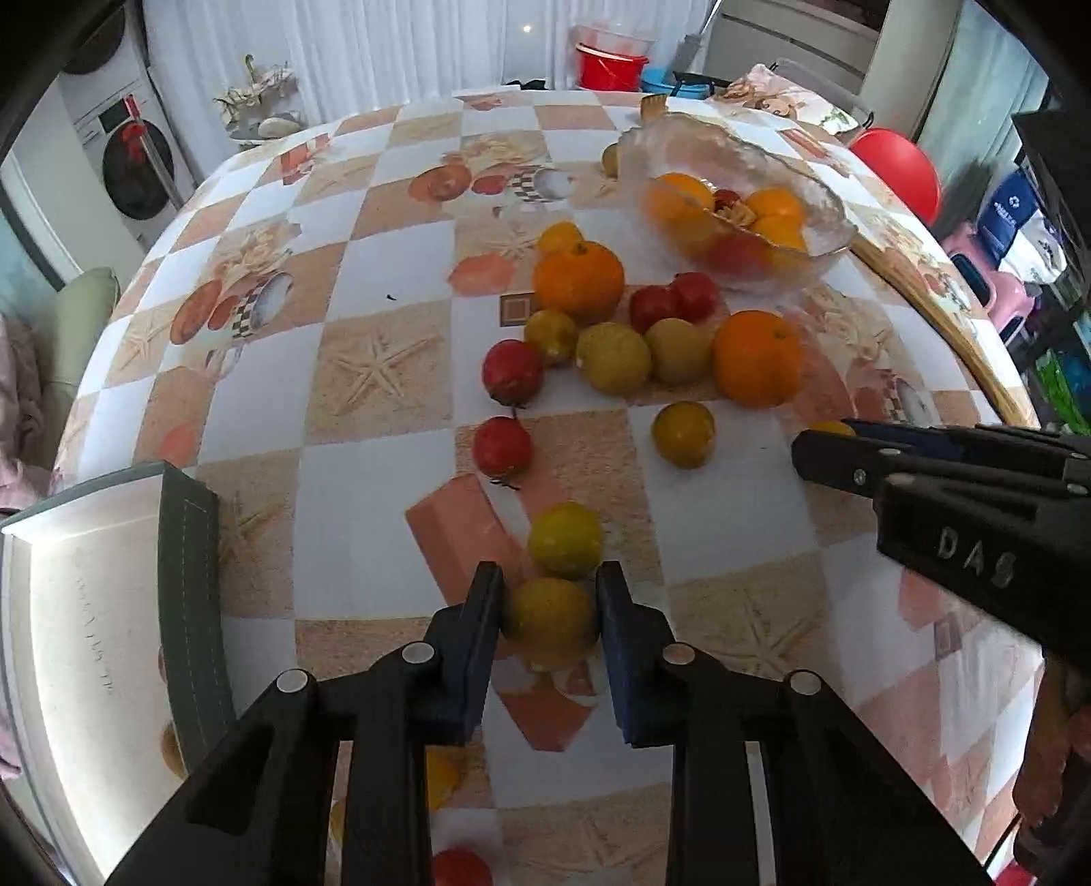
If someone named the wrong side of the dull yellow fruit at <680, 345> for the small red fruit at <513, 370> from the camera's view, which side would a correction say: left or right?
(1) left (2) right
(1)
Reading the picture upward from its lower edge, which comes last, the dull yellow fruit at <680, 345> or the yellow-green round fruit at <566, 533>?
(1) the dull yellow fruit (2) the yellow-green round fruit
(1)
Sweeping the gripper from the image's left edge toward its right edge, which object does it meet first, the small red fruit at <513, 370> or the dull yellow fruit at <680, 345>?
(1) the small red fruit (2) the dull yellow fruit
(1)
